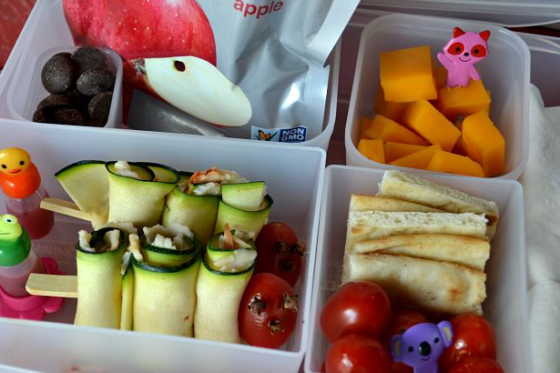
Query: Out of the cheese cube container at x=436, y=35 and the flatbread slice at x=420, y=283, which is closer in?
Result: The flatbread slice.
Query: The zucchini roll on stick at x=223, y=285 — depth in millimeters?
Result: ~375 millimetres.
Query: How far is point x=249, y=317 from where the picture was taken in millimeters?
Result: ~383 millimetres.
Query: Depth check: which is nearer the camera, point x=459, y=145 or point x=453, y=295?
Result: Point x=453, y=295.
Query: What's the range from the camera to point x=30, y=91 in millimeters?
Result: ~461 millimetres.
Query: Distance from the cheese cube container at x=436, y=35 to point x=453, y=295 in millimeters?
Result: ~148 millimetres.
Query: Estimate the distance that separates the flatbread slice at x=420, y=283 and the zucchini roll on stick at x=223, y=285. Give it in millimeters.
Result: ~79 millimetres.
